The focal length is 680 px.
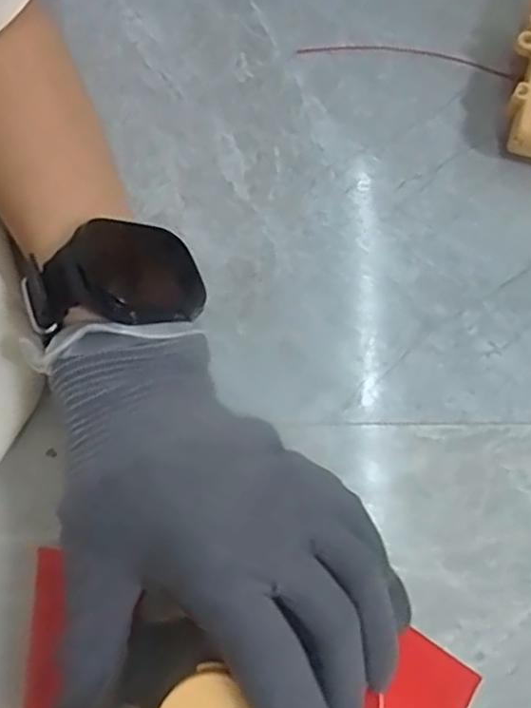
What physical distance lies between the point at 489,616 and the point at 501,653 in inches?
0.53

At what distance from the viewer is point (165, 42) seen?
332 mm

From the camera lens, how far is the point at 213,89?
326mm

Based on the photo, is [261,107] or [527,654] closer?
[527,654]

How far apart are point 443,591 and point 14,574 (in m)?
0.17

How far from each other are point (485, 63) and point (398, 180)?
0.08 meters

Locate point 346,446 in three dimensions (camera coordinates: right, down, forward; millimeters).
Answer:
(33, 38, 280)

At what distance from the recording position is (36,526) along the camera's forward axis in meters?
0.28

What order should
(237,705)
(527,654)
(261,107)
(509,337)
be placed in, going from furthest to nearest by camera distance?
(261,107) → (509,337) → (527,654) → (237,705)

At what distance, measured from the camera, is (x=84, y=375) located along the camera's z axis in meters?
0.24

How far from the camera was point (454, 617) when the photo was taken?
0.26 meters

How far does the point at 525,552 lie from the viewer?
0.27m

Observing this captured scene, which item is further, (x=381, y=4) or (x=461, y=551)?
(x=381, y=4)

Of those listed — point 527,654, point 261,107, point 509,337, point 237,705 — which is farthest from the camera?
point 261,107

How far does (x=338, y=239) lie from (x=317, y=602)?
0.510 ft

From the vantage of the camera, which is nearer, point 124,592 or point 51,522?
point 124,592

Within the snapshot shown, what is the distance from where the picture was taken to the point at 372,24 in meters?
0.33

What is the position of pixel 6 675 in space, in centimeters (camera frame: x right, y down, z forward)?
(-9.5, 11.8, 26.3)

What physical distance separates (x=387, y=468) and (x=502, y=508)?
4.9cm

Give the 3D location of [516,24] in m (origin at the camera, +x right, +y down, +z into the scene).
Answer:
(0.120, -0.158, 0.313)

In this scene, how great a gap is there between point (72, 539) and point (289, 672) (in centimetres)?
8.3

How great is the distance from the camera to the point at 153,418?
23.7 cm

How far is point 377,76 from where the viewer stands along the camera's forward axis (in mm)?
325
